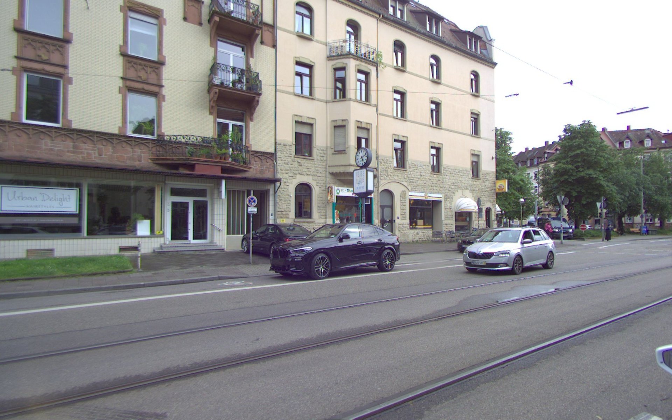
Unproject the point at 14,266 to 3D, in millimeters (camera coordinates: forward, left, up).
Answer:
(9497, 8919, -1428)

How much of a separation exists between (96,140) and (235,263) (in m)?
8.33

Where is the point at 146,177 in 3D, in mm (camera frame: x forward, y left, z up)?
(15553, 8680, 1507)

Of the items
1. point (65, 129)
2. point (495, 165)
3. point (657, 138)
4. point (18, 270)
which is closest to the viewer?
point (18, 270)

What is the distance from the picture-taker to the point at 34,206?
13.5 metres

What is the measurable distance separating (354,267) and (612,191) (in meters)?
45.3

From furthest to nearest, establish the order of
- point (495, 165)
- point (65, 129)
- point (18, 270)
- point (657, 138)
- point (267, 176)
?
point (657, 138) > point (495, 165) > point (267, 176) > point (65, 129) > point (18, 270)

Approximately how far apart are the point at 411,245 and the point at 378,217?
351 cm

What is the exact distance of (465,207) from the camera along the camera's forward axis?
1068 inches

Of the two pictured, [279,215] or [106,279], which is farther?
[279,215]

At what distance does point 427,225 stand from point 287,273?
1691 cm

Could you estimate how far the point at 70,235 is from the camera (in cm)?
1403

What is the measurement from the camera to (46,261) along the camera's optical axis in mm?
10152

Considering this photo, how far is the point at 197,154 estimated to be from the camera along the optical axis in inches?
638

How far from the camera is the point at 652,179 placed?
1907 inches

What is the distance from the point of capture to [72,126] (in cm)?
1417

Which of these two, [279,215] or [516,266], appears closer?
[516,266]

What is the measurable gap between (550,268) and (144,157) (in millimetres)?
16701

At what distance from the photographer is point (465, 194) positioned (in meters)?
28.7

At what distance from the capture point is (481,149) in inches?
1184

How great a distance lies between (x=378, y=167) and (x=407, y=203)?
3641 mm

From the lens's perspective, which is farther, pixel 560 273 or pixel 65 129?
pixel 65 129

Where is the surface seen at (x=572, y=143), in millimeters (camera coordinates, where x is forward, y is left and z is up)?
(40506, -27535, 7789)
